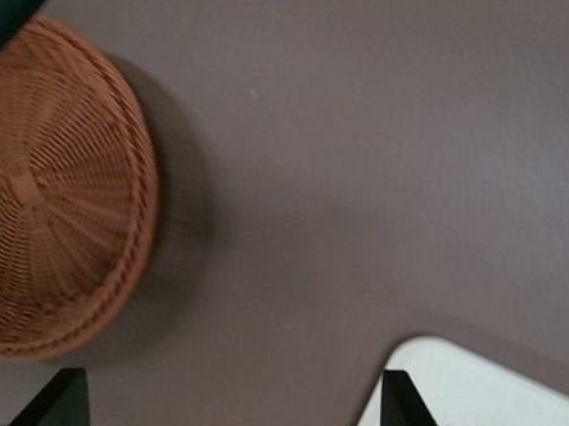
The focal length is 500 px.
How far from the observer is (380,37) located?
0.390 m

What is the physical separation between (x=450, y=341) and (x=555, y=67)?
221 millimetres

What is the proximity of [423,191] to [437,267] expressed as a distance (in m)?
0.061

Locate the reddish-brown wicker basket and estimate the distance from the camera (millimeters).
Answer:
[7, 187], 455 millimeters

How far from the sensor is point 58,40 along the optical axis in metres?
0.388

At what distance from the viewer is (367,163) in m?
0.398

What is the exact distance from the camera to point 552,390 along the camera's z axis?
14.95 inches

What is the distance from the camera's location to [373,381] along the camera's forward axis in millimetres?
409

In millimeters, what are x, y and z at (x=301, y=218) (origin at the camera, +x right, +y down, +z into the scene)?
(14, 5, 412)

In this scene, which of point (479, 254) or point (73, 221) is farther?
point (73, 221)

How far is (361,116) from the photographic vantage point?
1.302ft

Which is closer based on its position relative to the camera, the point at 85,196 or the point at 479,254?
the point at 479,254

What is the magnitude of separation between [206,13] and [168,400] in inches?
13.52

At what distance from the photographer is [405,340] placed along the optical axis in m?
0.401

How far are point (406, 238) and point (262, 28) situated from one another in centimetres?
20.6

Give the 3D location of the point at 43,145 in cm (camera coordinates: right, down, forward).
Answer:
(-21.8, -6.1, 44.4)

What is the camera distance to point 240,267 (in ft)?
1.399

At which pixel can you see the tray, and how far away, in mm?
(529, 416), 383 mm
